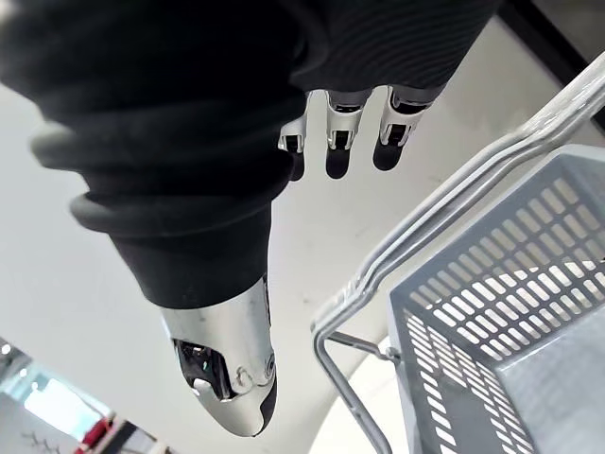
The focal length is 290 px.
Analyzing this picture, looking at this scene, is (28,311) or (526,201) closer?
(526,201)

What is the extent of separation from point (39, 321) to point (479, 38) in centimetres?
111.5

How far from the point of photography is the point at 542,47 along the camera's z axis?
56.3 centimetres

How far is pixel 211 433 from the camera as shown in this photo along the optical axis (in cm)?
66.5

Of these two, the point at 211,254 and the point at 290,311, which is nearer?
the point at 211,254

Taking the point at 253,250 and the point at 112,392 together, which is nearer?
the point at 253,250

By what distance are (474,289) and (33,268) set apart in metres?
0.835

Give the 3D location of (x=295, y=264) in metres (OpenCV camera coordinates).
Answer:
(0.002, 0.063, 0.680)

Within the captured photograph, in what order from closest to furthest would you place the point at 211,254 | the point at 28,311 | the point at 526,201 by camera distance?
the point at 211,254
the point at 526,201
the point at 28,311

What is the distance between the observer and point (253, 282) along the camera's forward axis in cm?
7.3

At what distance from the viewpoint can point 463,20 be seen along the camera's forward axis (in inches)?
2.37

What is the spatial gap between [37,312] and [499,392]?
0.856 m

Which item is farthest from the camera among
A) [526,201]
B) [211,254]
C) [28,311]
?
[28,311]

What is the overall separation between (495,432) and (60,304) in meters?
0.797

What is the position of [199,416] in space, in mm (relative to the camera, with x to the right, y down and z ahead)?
(-220, 415, 662)

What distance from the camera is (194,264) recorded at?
63mm

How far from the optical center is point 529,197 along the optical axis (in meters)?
0.310

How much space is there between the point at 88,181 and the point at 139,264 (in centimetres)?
2.0

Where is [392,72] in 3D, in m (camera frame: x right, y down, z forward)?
(0.022, -0.038, 0.066)

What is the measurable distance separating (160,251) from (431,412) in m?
0.265

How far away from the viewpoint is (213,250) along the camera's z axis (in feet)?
0.205

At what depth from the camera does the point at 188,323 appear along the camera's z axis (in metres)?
0.070

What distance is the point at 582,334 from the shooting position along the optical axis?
30.8 centimetres
